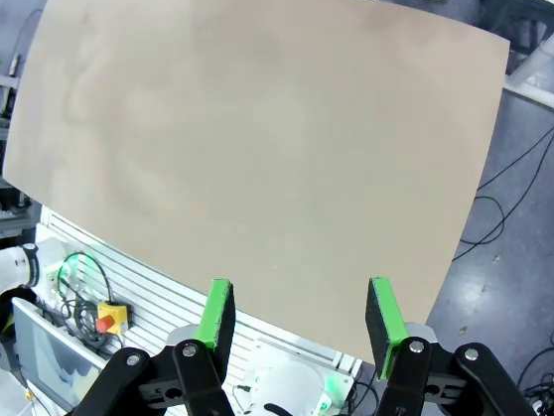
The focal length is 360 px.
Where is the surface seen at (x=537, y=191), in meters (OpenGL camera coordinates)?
(1.064, 0.071, -1.202)

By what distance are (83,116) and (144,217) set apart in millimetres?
304

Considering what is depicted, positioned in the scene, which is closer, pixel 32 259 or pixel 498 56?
pixel 498 56

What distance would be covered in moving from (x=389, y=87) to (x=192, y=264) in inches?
18.71

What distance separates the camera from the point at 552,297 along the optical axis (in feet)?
3.906

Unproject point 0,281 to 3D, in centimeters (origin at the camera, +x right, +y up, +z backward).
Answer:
(-72.2, -18.9, -72.8)

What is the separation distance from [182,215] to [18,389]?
129.7cm

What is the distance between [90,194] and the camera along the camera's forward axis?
2.460 feet

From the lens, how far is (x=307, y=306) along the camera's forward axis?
0.603 metres

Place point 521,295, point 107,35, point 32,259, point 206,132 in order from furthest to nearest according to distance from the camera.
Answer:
point 521,295
point 32,259
point 107,35
point 206,132

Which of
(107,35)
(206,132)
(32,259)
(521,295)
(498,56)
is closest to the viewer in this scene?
(498,56)

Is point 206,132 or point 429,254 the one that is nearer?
point 429,254

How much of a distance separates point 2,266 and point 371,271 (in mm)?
903

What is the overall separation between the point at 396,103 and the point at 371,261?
0.257 meters

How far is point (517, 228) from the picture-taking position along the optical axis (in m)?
1.240

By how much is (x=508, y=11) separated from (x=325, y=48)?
85.8 centimetres

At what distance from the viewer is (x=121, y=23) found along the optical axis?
704mm

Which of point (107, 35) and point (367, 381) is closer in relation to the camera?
point (107, 35)

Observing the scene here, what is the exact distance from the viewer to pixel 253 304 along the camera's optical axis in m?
0.635

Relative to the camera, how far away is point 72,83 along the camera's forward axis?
0.761m

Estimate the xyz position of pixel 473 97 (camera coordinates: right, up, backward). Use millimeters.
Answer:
(312, 177, -498)

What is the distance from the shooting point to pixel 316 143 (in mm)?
583

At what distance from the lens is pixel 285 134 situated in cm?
59.8
